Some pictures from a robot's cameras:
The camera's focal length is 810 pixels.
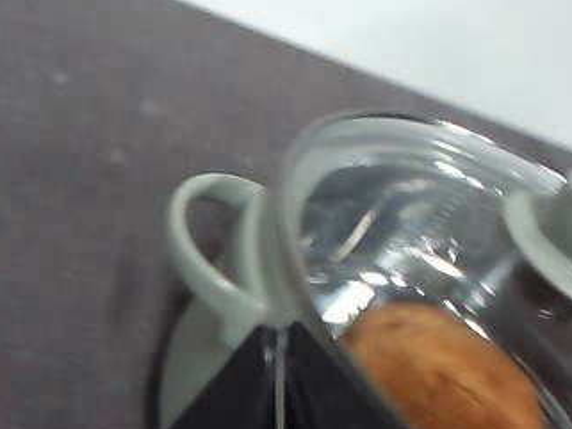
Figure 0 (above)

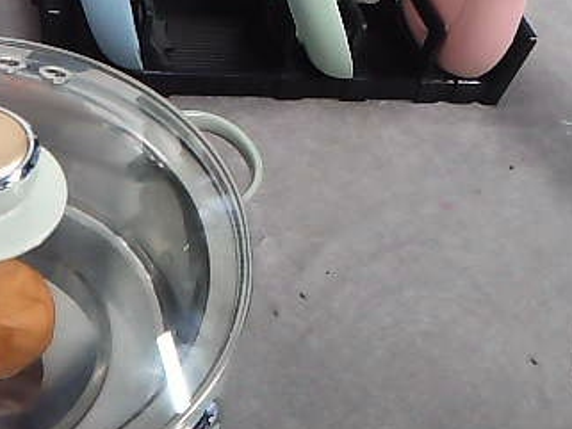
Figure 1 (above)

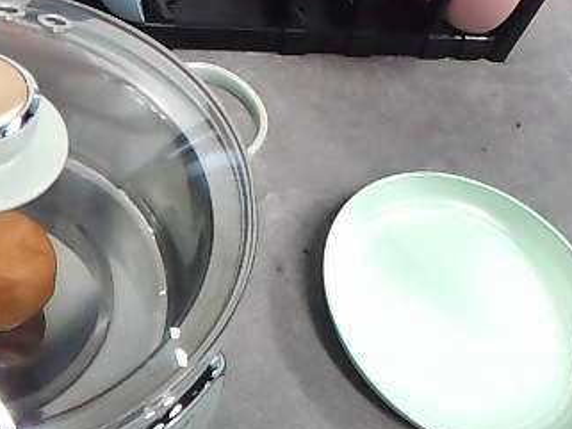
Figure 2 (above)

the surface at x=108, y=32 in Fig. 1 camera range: 53.6 centimeters.
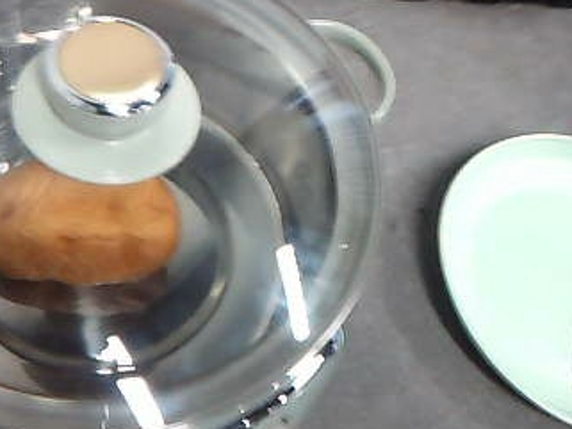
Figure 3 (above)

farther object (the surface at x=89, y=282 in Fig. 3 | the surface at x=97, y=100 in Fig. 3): The surface at x=89, y=282 in Fig. 3.
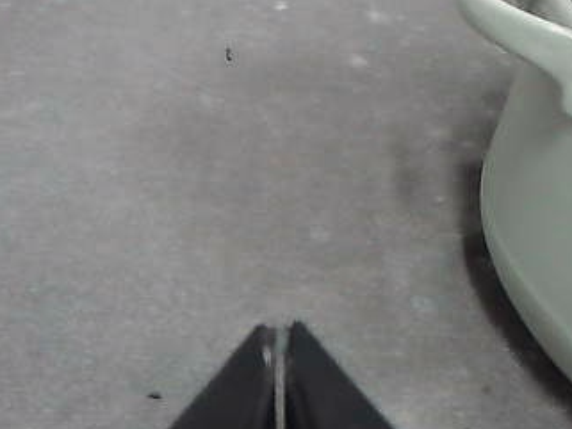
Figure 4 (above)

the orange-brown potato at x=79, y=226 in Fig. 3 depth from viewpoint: 36.4 centimeters.
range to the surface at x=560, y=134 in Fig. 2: 69.3 centimeters.
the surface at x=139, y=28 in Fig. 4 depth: 48.3 centimeters.
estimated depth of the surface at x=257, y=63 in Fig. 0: 72.1 centimeters.
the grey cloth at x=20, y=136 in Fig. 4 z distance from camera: 37.6 centimeters.
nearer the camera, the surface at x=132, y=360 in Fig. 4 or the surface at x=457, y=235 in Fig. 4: The surface at x=132, y=360 in Fig. 4.
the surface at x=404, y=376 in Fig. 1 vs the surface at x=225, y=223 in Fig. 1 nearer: The surface at x=225, y=223 in Fig. 1.
